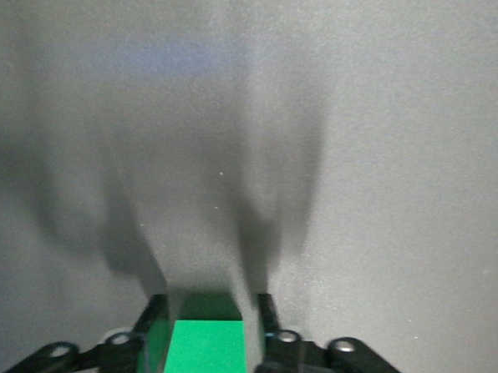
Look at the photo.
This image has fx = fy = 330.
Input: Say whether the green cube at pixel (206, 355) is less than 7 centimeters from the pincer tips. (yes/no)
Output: Yes.
